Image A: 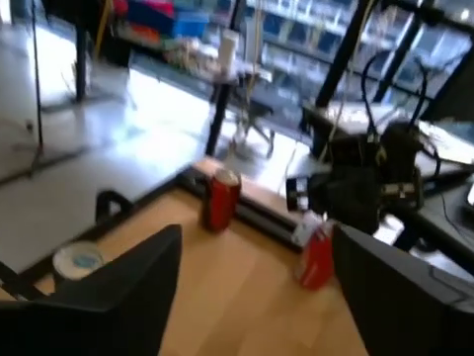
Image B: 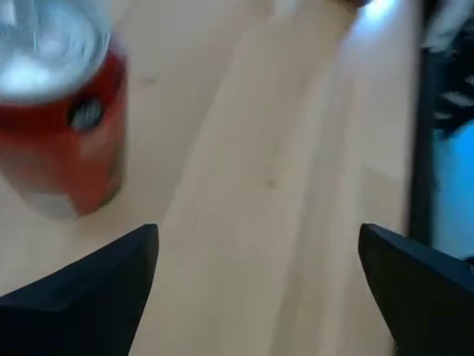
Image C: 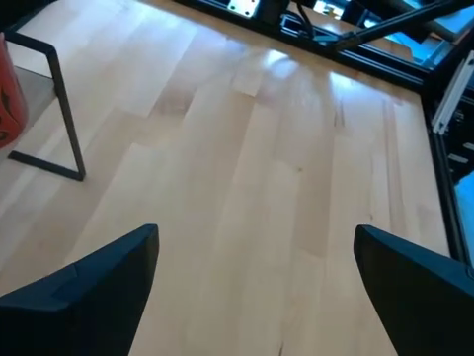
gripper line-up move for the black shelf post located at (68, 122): 157 millimetres to the left and 6 millimetres up
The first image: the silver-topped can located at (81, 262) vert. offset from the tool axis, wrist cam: 145 millimetres down
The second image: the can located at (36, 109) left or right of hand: left
